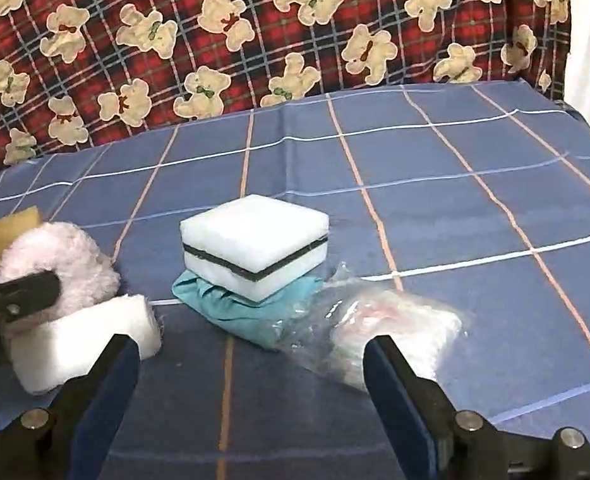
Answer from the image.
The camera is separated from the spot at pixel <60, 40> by 35 centimeters.
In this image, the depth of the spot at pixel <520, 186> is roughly 25 centimeters.
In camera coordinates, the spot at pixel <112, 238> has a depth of 27 centimeters.
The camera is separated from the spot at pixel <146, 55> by 39 centimeters.
